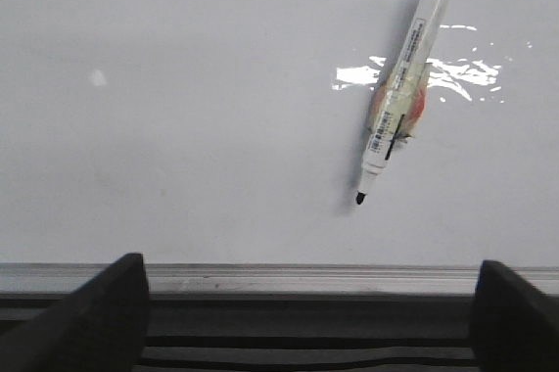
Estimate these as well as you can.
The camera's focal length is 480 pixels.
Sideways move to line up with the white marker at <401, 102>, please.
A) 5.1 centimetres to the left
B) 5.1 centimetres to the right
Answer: B) 5.1 centimetres to the right
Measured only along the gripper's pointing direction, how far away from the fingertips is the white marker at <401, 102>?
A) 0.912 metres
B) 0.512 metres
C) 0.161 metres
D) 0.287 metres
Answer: C) 0.161 metres
